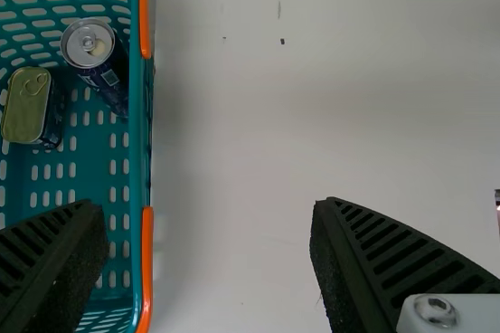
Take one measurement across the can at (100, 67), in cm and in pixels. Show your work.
Actual size: about 5.1 cm
Edge pixels: (85, 81), (123, 48)
Size in the image = sqrt((123 - 85)^2 + (81 - 48)^2) = 50 px
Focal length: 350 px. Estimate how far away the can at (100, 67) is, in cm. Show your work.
Depth = focal length * actual size / size in the image = 350 * 5.1 / 50 = 35.7 cm
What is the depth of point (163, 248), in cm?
31.9
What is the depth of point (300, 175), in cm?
32.5
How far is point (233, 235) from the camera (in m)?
0.318
